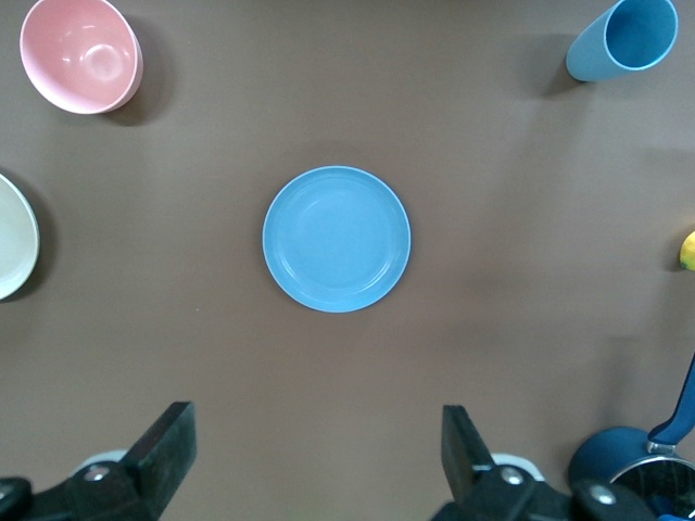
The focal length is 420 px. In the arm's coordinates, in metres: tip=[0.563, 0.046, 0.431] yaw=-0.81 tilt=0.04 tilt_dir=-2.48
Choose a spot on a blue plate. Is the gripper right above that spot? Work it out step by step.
Blue plate: at (337, 228)
Spot straight below the gripper: (340, 255)
Offset right in the picture: about -0.004 m
Offset up in the picture: about 0.037 m
Picture right, in the arm's axes = (cos(yaw), sin(yaw)) = (cos(-0.81), sin(-0.81)) = (0.689, -0.724)
Picture up, in the arm's axes = (-sin(yaw), cos(yaw)) = (0.724, 0.689)
Move = offset right * picture right + offset up * picture up = -0.004 * (0.689, -0.724) + 0.037 * (0.724, 0.689) = (0.024, 0.028) m
New position = tip + move = (0.563, 0.046) + (0.024, 0.028) = (0.587, 0.074) m
Distance to move = sqrt(0.024^2 + 0.028^2) = 0.037 m
Lined up (within 0.02 m)? 0.037 >= 0.02, so no
